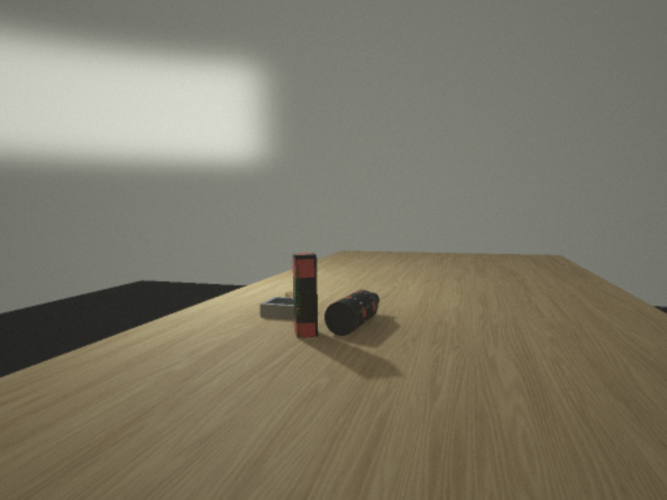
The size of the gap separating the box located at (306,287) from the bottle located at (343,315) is 1.3 centimeters.
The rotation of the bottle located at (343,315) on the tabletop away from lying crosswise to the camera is 65 deg.
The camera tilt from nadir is 84 deg.
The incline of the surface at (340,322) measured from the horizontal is 90 deg.
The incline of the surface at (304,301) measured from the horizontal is 90 deg.
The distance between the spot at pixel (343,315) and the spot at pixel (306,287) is 7.8 centimeters.
